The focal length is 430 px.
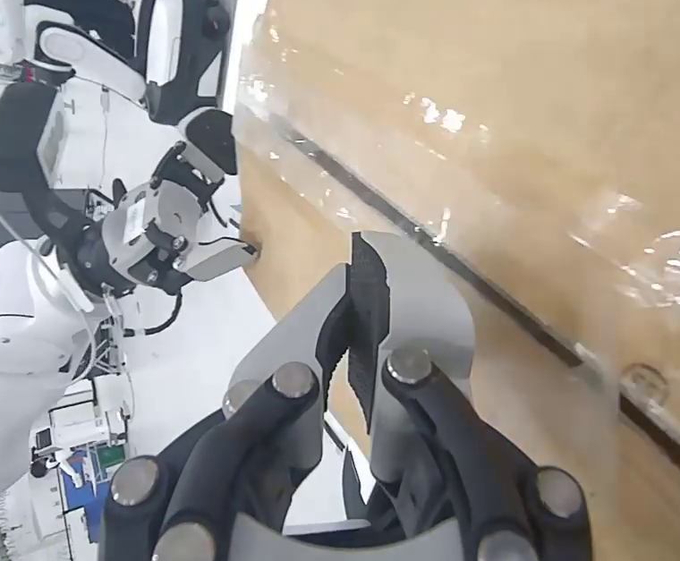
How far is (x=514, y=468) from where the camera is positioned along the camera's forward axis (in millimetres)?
72

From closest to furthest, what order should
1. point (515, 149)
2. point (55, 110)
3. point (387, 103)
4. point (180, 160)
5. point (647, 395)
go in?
point (647, 395)
point (515, 149)
point (387, 103)
point (55, 110)
point (180, 160)

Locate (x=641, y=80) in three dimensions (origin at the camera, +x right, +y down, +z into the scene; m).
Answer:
(0.064, -0.042, 0.083)

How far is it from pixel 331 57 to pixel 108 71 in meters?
2.154

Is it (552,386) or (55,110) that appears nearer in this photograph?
(552,386)

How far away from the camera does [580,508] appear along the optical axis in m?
0.066

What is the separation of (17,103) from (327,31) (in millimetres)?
198

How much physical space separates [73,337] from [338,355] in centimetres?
32.3

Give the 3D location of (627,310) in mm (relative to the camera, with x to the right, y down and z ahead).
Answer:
(63, 7, 90)

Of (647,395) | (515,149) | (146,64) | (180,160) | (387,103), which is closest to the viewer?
(647,395)

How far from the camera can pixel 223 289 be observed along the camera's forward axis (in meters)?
2.457

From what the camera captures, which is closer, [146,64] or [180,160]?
[180,160]

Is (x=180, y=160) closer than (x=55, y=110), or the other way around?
(x=55, y=110)

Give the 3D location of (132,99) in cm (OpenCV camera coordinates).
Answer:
(-98.3, -85.3, 198.9)

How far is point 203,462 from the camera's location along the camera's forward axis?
7.1 cm

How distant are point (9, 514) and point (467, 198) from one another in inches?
279.98

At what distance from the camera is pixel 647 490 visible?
0.301 ft

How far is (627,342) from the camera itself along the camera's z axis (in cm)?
9.1

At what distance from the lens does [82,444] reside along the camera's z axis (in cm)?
440.4

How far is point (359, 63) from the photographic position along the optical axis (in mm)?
160

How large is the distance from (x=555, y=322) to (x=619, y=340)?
0.015m

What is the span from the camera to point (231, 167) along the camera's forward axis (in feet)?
1.070

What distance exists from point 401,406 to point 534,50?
0.301ft
